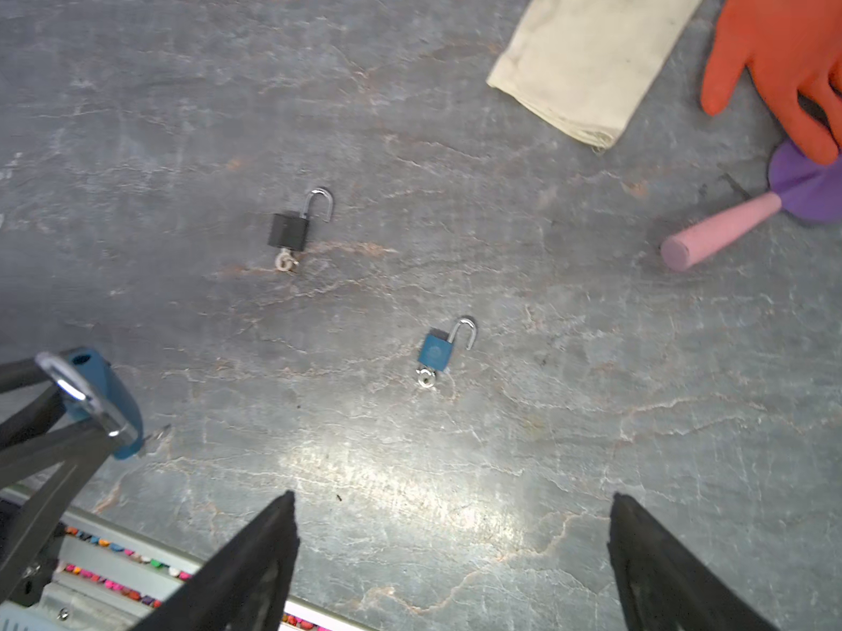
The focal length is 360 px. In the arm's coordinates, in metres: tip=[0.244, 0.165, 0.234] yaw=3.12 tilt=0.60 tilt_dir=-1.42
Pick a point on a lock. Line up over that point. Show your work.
Lock: at (287, 237)
Going straight down, the gripper lands at: (478, 404)
Gap right in the image ≈ -0.175 m
Gap up in the image ≈ 0.143 m
Image right, in the arm's axes = (cos(yaw), sin(yaw)) = (cos(3.12), sin(3.12)) = (-1.000, 0.022)
Image up, in the arm's axes = (-sin(yaw), cos(yaw)) = (-0.022, -1.000)
Move = gap right × image right + gap up × image up = -0.175 × (-1.000, 0.022) + 0.143 × (-0.022, -1.000) = (0.172, -0.147) m
Target = tip + move = (0.244, 0.165) + (0.172, -0.147) = (0.416, 0.018) m
Distance to move = √(0.172² + (-0.147)²) = 0.226 m
Already lined up (within 0.02 m)? 0.226 ≥ 0.02, so no
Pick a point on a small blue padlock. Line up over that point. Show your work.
Small blue padlock: at (437, 347)
Going straight down, the gripper lands at: (478, 404)
Gap right in the image ≈ -0.033 m
Gap up in the image ≈ 0.046 m
Image right, in the arm's axes = (cos(yaw), sin(yaw)) = (cos(3.12), sin(3.12)) = (-1.000, 0.022)
Image up, in the arm's axes = (-sin(yaw), cos(yaw)) = (-0.022, -1.000)
Move = gap right × image right + gap up × image up = -0.033 × (-1.000, 0.022) + 0.046 × (-0.022, -1.000) = (0.032, -0.047) m
Target = tip + move = (0.244, 0.165) + (0.032, -0.047) = (0.276, 0.118) m
Distance to move = √(0.032² + (-0.047)²) = 0.057 m
Already lined up (within 0.02 m)? 0.057 ≥ 0.02, so no
